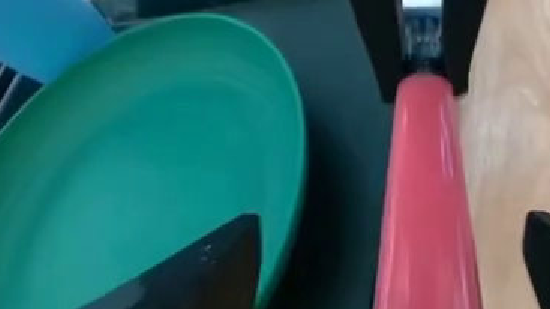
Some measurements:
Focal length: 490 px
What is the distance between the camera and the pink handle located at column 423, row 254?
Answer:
7.3 centimetres
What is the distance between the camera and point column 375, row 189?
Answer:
22.7 centimetres
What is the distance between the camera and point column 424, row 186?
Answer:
8.4 centimetres
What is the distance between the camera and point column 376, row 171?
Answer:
23.1 centimetres
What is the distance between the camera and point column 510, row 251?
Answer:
18.3 centimetres
